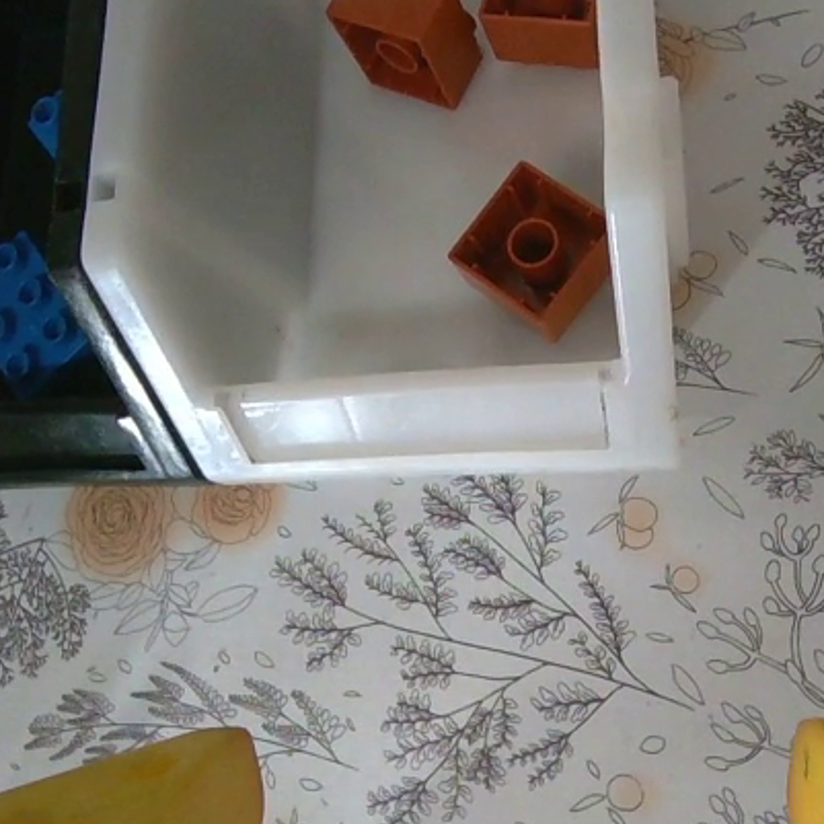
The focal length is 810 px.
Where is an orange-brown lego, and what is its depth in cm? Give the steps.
Location: (401, 19)
Edges: (342, 38), (475, 38)
Apparent span = 475 − 342 = 133 px
Real span ≈ 3.8 cm
Distance = focal length × real span ÷ apparent span = 810 × 3.8 ÷ 133 = 23.1 cm
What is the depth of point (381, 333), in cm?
23.3
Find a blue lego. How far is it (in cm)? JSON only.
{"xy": [23, 321], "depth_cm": 24.2}
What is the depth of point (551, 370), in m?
0.173
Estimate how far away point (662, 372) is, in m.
0.163
